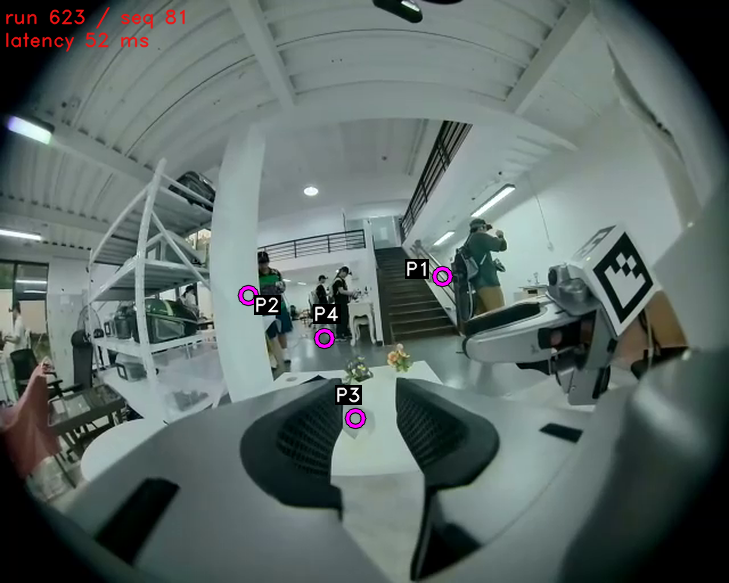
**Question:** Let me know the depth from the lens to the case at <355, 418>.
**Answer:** 0.48 m

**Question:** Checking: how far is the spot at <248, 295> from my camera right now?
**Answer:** 0.99 m

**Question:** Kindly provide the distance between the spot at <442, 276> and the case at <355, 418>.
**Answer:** 3.41 m

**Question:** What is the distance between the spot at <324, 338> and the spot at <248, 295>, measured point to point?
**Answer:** 2.88 m

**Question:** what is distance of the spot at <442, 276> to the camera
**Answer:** 3.39 m

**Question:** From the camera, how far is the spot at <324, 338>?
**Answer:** 3.70 m

